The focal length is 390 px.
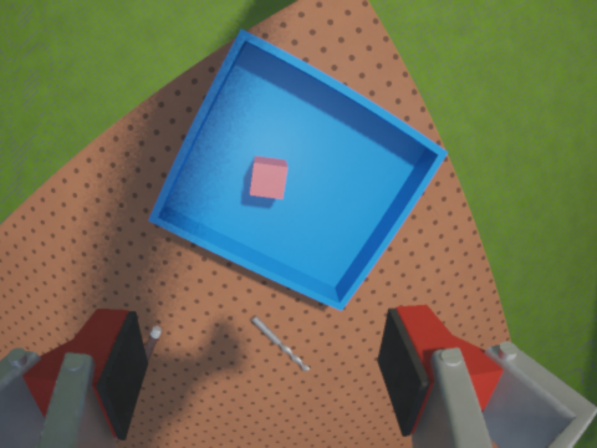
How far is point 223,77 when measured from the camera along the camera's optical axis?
0.23 metres

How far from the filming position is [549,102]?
102.5 centimetres

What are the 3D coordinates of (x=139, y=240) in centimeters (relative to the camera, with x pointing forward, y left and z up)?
(29.0, 12.4, -1.3)

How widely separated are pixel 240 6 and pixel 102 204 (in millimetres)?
802

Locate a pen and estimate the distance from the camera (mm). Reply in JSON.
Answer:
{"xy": [152, 341], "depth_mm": 318}

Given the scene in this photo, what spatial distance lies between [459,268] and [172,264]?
24.3 centimetres

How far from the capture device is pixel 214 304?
12.47 inches

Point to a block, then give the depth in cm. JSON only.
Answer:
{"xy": [269, 177], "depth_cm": 25.4}

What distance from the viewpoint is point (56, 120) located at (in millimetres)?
931

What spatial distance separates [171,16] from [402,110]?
845mm

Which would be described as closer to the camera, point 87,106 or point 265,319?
point 265,319

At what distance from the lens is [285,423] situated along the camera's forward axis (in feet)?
1.25

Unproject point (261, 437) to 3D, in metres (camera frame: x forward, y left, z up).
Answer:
(0.387, 0.037, -0.235)

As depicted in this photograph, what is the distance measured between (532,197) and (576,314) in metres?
0.67

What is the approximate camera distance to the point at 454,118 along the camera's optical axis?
102.8cm

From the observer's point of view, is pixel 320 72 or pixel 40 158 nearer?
pixel 320 72

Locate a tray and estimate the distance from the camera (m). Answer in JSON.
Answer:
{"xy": [327, 176], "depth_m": 0.280}

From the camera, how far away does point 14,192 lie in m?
0.99

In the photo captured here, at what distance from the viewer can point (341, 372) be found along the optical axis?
0.36 m

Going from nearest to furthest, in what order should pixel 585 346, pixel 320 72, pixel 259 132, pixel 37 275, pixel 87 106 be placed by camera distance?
pixel 320 72, pixel 259 132, pixel 37 275, pixel 87 106, pixel 585 346
